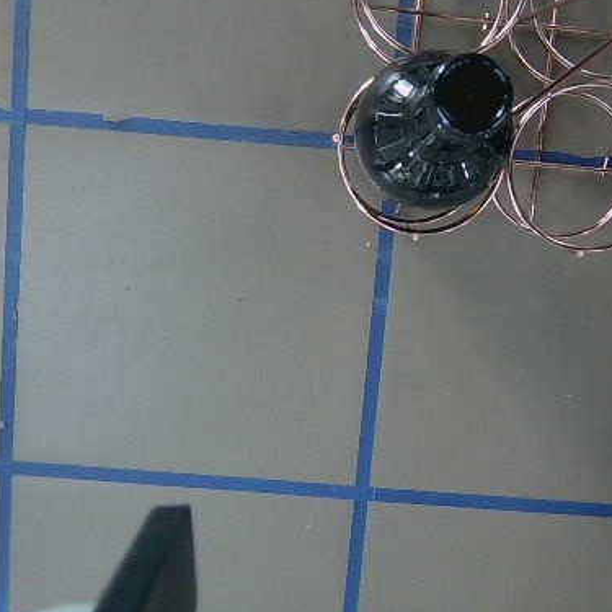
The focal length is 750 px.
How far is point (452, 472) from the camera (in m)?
0.52
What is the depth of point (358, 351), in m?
0.51
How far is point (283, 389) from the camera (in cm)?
51.2
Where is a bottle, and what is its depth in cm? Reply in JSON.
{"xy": [433, 115], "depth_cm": 24.7}
